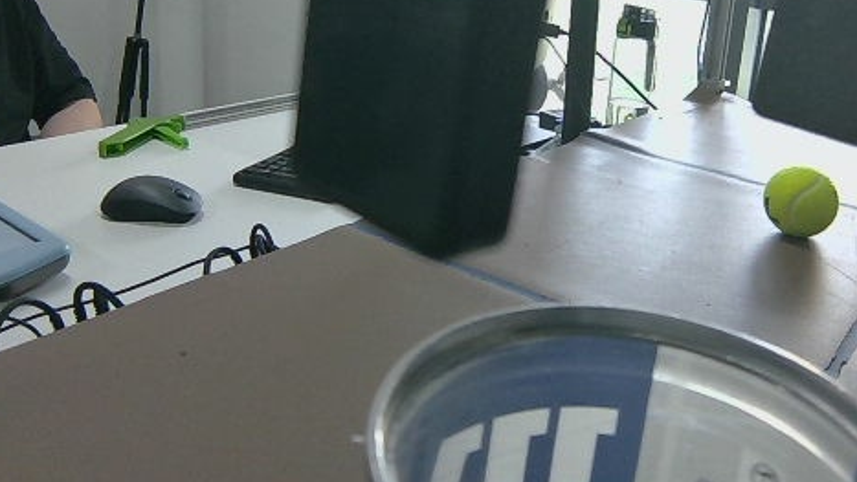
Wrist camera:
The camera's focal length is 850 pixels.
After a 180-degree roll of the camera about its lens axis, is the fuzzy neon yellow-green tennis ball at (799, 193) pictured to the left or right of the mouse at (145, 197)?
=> left
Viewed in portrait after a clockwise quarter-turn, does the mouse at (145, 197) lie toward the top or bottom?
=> top
